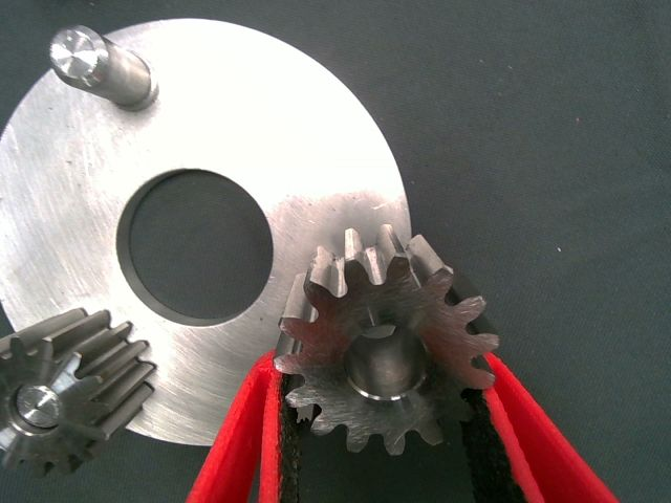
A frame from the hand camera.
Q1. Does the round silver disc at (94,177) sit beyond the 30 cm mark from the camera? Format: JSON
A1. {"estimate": false}

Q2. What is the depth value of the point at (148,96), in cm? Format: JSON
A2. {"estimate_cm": 12.0}

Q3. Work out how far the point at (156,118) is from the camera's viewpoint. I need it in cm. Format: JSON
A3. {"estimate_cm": 12.2}

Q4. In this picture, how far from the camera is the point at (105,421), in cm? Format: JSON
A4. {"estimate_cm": 11.0}

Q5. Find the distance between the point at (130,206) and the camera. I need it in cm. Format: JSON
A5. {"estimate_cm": 13.1}

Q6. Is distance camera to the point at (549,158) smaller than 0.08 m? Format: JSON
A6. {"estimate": false}

